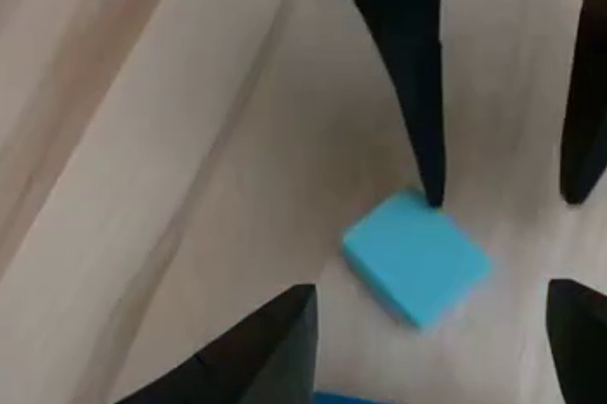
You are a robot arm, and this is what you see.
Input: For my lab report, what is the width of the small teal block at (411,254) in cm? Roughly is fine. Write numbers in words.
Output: Four centimetres
